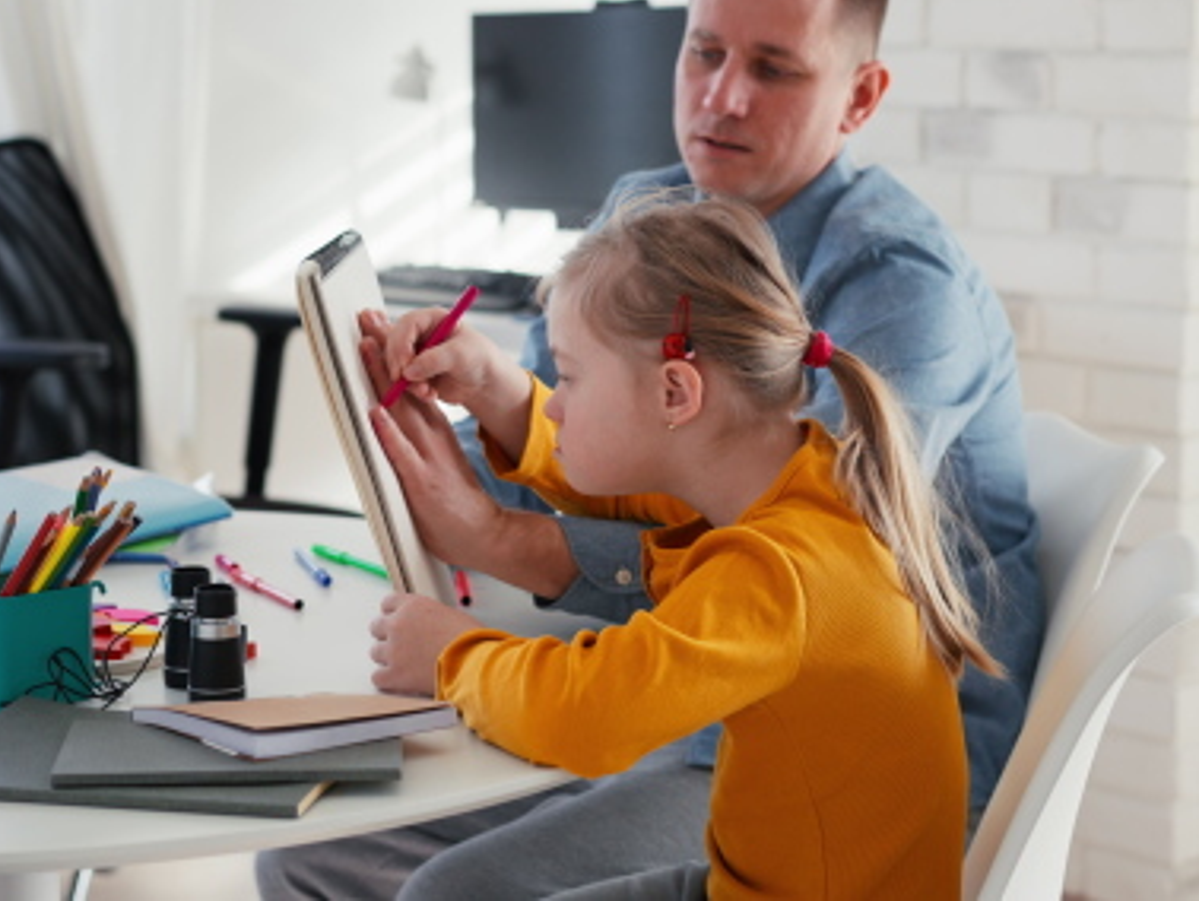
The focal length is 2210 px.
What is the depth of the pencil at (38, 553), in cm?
158.6
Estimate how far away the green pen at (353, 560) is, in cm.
200.4
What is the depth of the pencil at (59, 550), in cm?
158.3
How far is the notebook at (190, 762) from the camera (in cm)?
142.0
